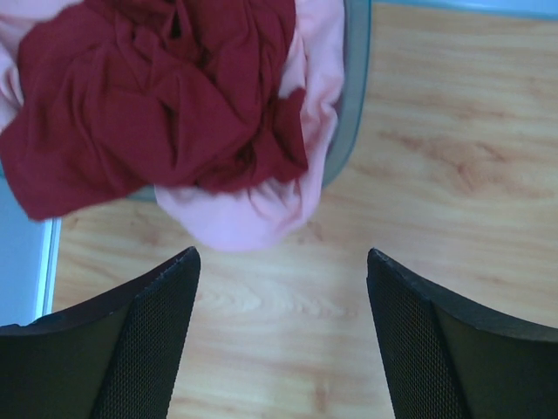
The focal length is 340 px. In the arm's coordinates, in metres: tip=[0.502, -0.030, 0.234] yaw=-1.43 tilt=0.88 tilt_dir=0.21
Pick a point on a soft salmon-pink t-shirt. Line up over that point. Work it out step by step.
Soft salmon-pink t-shirt: pixel (261, 215)
Going straight down, the gripper lands at: (302, 233)
Error right in the picture ≈ -0.030 m
Error up in the picture ≈ 0.019 m
Picture right, in the arm's axes = (cos(yaw), sin(yaw)) = (cos(-1.43), sin(-1.43)) = (0.140, -0.990)
Picture up, in the arm's axes = (-sin(yaw), cos(yaw)) = (0.990, 0.140)
Move = error right · picture right + error up · picture up = -0.030 · (0.140, -0.990) + 0.019 · (0.990, 0.140) = (0.015, 0.032) m
Target = tip + move = (0.502, -0.030) + (0.015, 0.032) = (0.517, 0.002) m
Length of the move = √(0.015² + 0.032²) = 0.035 m
Lined up before the move (within 0.02 m)? 0.035 ≥ 0.02, so no
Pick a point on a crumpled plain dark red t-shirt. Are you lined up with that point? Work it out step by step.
Crumpled plain dark red t-shirt: pixel (157, 105)
Going straight down, the gripper lands at: (302, 233)
Error right in the picture ≈ -0.112 m
Error up in the picture ≈ 0.107 m
Picture right, in the arm's axes = (cos(yaw), sin(yaw)) = (cos(-1.43), sin(-1.43)) = (0.140, -0.990)
Picture up, in the arm's axes = (-sin(yaw), cos(yaw)) = (0.990, 0.140)
Move = error right · picture right + error up · picture up = -0.112 · (0.140, -0.990) + 0.107 · (0.990, 0.140) = (0.090, 0.126) m
Target = tip + move = (0.502, -0.030) + (0.090, 0.126) = (0.592, 0.096) m
Length of the move = √(0.090² + 0.126²) = 0.155 m
Lined up (within 0.02 m)? 0.155 ≥ 0.02, so no
